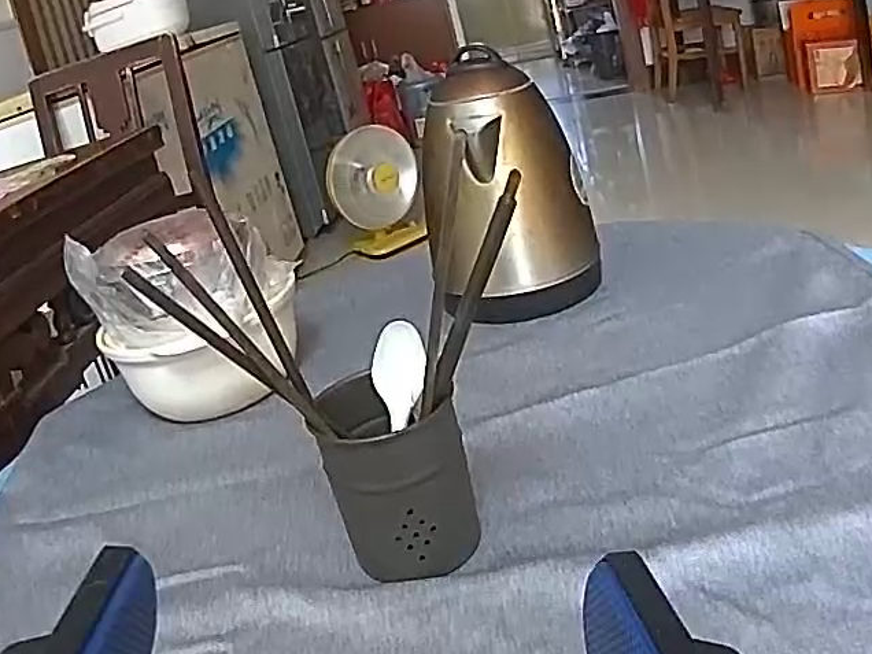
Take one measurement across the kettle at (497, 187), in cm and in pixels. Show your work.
Physical size ≈ 24.1 cm
Edge pixels: (457, 54), (536, 317)
Apparent size = √((536 − 457)² + (317 − 54)²) = 275 px
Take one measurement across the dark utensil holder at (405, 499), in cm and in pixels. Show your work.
Physical size ≈ 10.4 cm
Edge pixels: (380, 399), (421, 577)
Apparent size = √((421 − 380)² + (577 − 399)²) = 183 px
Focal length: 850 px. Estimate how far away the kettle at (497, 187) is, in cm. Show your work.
Distance from the camera = focal length × physical size ÷ apparent size = 850 × 24.1 ÷ 275 = 74.5 cm
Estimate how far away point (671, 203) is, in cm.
264.6
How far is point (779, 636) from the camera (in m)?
0.345
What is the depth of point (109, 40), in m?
2.406
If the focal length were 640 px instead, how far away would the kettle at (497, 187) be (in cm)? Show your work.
Distance from the camera = focal length × physical size ÷ apparent size = 640 × 24.1 ÷ 275 = 56.1 cm
